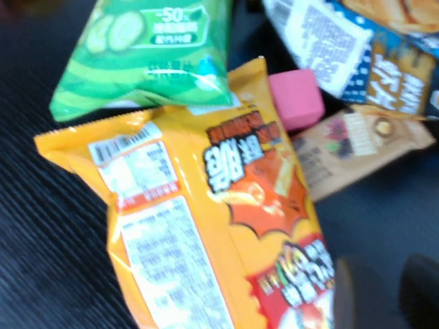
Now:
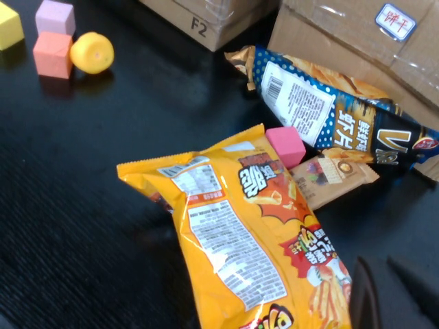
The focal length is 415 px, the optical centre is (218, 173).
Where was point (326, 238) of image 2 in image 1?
[324, 257]
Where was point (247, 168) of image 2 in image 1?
[218, 146]
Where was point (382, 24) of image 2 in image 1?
out of view
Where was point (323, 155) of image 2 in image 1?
[352, 110]
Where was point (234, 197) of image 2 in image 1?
[193, 192]
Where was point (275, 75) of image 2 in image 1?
out of view
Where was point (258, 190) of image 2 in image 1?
[231, 181]
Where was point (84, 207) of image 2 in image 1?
[17, 179]
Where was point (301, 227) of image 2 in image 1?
[284, 243]
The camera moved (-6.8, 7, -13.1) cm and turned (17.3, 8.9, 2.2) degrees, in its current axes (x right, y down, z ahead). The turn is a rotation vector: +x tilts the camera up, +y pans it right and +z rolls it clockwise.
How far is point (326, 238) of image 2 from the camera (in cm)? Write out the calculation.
Same point in image 1: (324, 257)
Lens distortion: small
With the camera's turn undone = (324, 257) rotated by (-17.3, -8.9, -2.2) degrees = (271, 392)
Disparity in y = 392 - 238 = 154 px
Pixels from centre = 392 - 173 = 219 px
Depth = (focal length × move down - pixels from centre × move ahead) / disparity = (415 × 7 - 219 × (-13.1)) / 154 = (2905 - (-2868.9)) / 154 = 5773.9 / 154 = 37.5 cm
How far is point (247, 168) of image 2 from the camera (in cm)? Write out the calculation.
Same point in image 1: (218, 146)
Lens distortion: small
With the camera's turn undone = (218, 146) rotated by (-17.3, -8.9, -2.2) degrees = (153, 275)
Disparity in y = 275 - 168 = 107 px
Pixels from centre = 275 - 173 = 102 px
Depth = (focal length × move down - pixels from centre × move ahead) / disparity = (415 × 7 - 102 × (-13.1)) / 107 = (2905 - (-1336.2)) / 107 = 4241.2 / 107 = 39.6 cm
